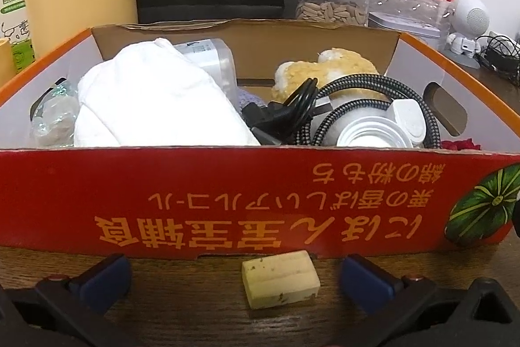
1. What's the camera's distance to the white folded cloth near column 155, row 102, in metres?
0.153 metres
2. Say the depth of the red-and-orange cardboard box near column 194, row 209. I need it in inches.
5.2 inches
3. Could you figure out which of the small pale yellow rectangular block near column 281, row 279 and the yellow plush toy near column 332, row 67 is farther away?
the yellow plush toy
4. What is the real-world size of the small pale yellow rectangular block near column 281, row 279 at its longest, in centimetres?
3.3 centimetres
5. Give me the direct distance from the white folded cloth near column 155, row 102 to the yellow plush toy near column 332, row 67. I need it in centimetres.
12.9 centimetres
